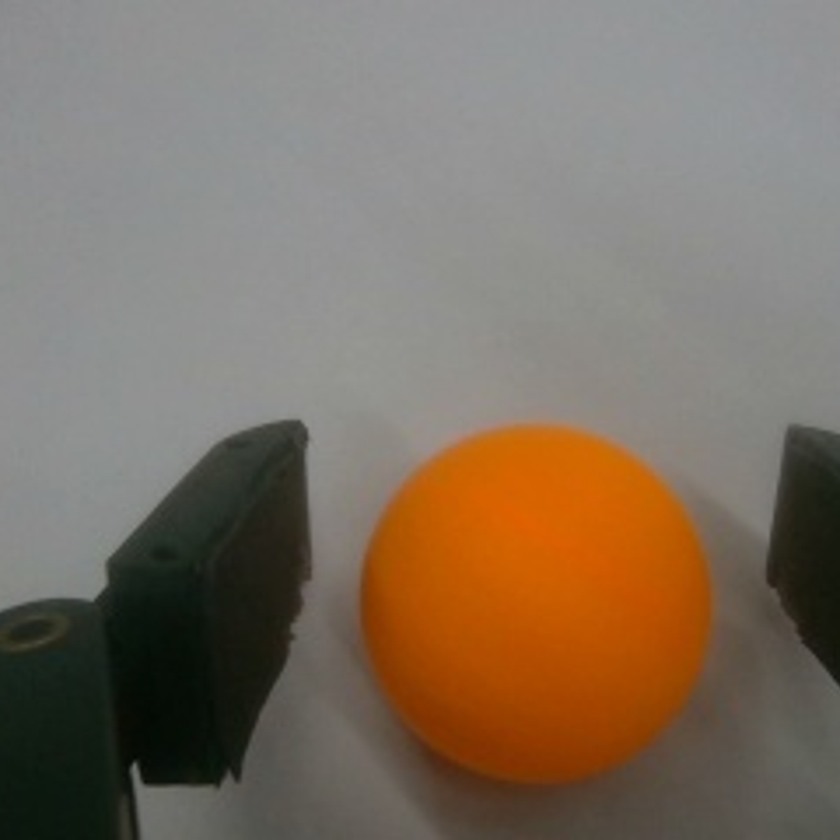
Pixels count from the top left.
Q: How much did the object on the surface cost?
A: I can't tell its price from the image.
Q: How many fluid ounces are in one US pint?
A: 16 fluid ounces.
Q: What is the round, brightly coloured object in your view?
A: An orange ball.
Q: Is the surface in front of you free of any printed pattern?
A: Yes, it's plain.
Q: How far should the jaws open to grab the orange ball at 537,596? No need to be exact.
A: Looks like 39 mm.
